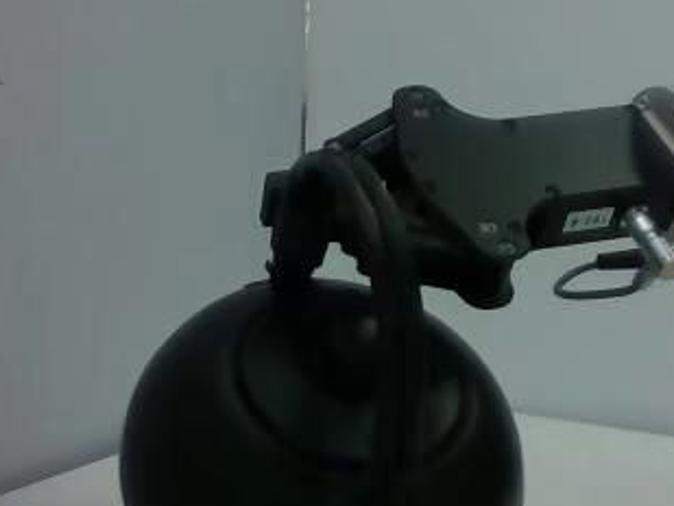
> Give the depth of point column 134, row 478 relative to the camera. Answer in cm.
In camera coordinates, point column 134, row 478 has a depth of 38.3 cm.
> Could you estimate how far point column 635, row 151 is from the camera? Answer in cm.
In camera coordinates, point column 635, row 151 has a depth of 44.0 cm.
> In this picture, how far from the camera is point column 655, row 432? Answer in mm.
Point column 655, row 432 lies at roughly 865 mm from the camera.
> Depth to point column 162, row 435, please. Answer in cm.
The range from the camera to point column 162, row 435 is 37.6 cm.
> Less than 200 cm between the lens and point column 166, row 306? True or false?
True
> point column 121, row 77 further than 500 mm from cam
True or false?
True
